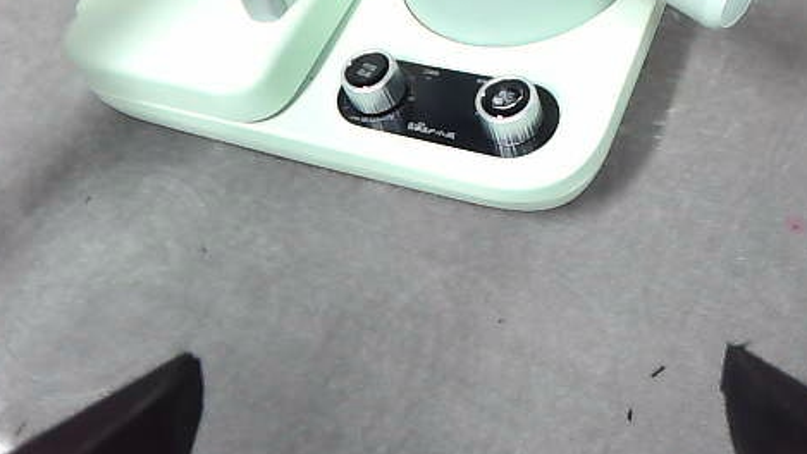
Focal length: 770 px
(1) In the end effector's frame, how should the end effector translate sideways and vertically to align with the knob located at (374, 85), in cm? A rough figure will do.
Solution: 5 centimetres left / 3 centimetres down.
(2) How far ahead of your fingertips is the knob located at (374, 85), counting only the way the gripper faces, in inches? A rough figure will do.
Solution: Roughly 12 inches.
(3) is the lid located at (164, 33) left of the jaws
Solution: Yep.
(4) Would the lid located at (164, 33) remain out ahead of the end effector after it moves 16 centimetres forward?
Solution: Yep.
